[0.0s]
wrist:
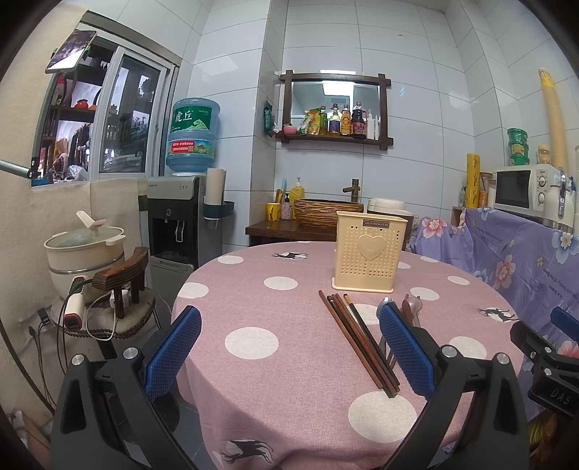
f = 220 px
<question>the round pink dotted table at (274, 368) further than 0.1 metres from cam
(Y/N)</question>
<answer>Y.</answer>
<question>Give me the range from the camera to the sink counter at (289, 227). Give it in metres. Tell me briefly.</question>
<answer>Close to 1.134 metres.</answer>
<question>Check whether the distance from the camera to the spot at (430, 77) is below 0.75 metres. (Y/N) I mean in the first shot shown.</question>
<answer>N.</answer>
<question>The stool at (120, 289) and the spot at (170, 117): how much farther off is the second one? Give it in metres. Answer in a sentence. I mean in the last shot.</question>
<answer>The spot at (170, 117) is 0.586 metres farther back.</answer>
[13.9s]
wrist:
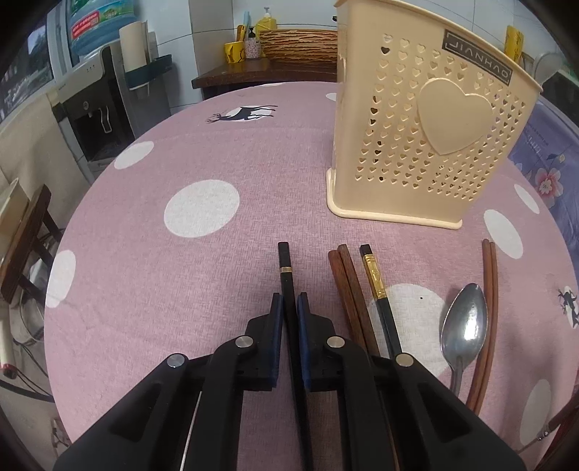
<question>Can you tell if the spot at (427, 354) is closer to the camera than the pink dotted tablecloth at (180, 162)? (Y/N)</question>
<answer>Y.</answer>
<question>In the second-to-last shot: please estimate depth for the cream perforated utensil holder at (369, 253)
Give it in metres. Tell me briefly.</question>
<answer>Depth: 0.415 metres.</answer>
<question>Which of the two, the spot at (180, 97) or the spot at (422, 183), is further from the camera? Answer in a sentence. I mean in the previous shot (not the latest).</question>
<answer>I'd go with the spot at (422, 183).</answer>
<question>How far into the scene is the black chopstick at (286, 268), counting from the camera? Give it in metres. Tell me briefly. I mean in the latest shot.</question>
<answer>0.139 metres from the camera.</answer>
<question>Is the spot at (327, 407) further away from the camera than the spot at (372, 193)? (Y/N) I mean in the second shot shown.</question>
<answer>N.</answer>
